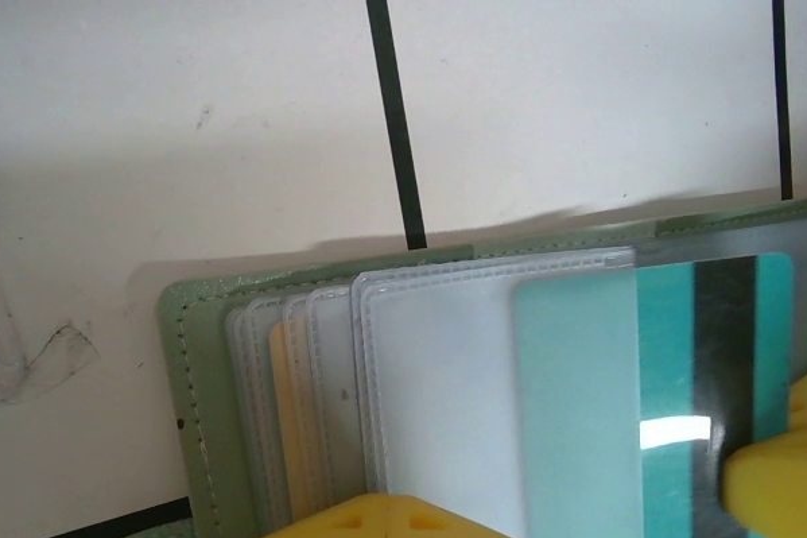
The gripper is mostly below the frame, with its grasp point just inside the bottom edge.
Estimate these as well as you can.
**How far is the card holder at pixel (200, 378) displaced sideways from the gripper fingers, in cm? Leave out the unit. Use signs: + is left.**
3.1

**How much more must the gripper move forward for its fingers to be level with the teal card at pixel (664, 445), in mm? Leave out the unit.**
16

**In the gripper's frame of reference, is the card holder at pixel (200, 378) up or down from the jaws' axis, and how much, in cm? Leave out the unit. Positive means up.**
2.6

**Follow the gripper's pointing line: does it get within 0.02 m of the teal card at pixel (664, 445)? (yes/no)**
no

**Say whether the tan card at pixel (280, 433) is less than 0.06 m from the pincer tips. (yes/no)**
yes

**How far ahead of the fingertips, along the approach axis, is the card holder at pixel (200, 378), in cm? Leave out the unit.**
0.5

